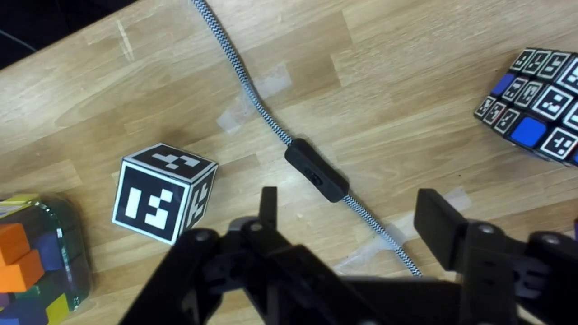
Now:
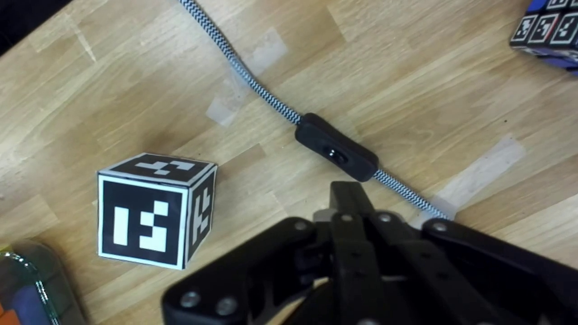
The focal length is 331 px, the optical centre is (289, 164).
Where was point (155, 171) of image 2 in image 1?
[167, 164]
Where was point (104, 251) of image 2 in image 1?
[116, 219]
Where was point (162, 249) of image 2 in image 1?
[162, 227]
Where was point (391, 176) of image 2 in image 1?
[357, 202]
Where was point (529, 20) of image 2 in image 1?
[490, 100]
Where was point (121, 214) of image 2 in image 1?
[135, 193]
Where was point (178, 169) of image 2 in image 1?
[185, 165]
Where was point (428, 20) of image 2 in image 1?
[411, 82]
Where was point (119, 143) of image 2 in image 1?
[141, 131]
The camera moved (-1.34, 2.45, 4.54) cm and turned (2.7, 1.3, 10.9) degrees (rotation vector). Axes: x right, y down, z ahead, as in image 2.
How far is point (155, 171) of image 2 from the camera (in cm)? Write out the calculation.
Same point in image 1: (167, 164)
Lens distortion: small
With the camera's turn undone = (167, 164) rotated by (-2.7, -1.3, -10.9) degrees = (162, 204)
Shift in y = 204 − 171 = 33 px
Pixels from centre = 204 − 164 = 40 px
Depth = (focal length × move down − pixels from centre × move ahead) ÷ shift = (331 × 2.45 − 40 × 4.54) ÷ 33 = (810.95 − 181.6) ÷ 33 = 629.35 ÷ 33 = 19.1 cm
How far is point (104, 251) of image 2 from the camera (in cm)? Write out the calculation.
Same point in image 1: (116, 219)
Lens distortion: small
With the camera's turn undone = (116, 219) rotated by (-2.7, -1.3, -10.9) degrees = (120, 269)
Shift in y = 269 − 251 = 18 px
Pixels from centre = 269 − 164 = 105 px
Depth = (focal length × move down − pixels from centre × move ahead) ÷ shift = (331 × 2.45 − 105 × 4.54) ÷ 18 = (810.95 − 476.7) ÷ 18 = 334.25 ÷ 18 = 18.6 cm
